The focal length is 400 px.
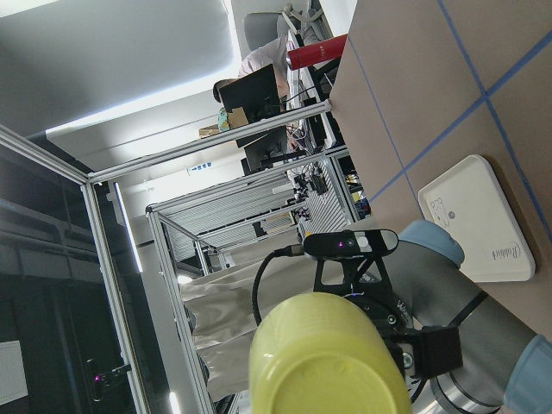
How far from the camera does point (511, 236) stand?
0.648 m

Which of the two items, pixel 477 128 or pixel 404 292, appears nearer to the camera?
pixel 404 292

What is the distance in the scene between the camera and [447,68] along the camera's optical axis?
681 mm

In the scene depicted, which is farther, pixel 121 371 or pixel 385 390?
pixel 121 371

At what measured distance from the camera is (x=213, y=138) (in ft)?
4.648

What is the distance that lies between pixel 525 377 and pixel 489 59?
42.5 cm

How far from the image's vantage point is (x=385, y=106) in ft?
3.226

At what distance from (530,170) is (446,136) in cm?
21.2

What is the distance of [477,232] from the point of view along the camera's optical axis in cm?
74.9

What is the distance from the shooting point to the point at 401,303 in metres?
0.480

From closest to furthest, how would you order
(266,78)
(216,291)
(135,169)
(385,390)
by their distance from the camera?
1. (385,390)
2. (135,169)
3. (216,291)
4. (266,78)

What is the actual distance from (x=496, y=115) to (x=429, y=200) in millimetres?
331

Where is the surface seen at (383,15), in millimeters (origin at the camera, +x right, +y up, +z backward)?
(225, 403, -841)

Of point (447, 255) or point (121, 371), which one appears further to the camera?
point (121, 371)

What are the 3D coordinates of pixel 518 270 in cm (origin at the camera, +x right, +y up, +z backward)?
(39.8, -10.7, -65.6)

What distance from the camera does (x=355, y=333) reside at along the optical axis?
22.3 cm

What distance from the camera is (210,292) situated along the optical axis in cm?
188.0

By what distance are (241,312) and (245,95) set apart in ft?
3.832

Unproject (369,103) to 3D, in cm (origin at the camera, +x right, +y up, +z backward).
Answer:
(25.1, 27.6, -108.1)

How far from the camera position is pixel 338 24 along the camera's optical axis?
1.411 metres

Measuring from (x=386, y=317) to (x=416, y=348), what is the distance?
55 millimetres

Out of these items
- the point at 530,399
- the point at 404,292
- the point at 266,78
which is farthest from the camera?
the point at 266,78

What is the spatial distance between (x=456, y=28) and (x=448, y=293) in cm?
42.0
